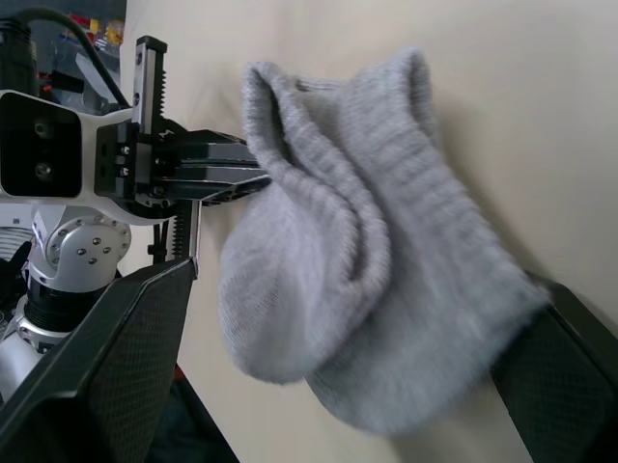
### The surface at (50,182): how much farther than the socks @ (339,281)?
8.4 cm.

### The surface at (41,320): how much farther than the surface at (172,348)?
20.3 cm.

### How far is the socks @ (339,281) away from the surface at (502,95)?
Estimated: 5.8 cm.

### Estimate how far from the lens the surface at (388,170) is.
That's 8.2 cm.

### Has the surface at (397,98) got more than 4 cm of space between it and the camera?
yep

### Estimate the real-world distance between the surface at (41,320) and the surface at (50,182).
Just about 17.9 cm.

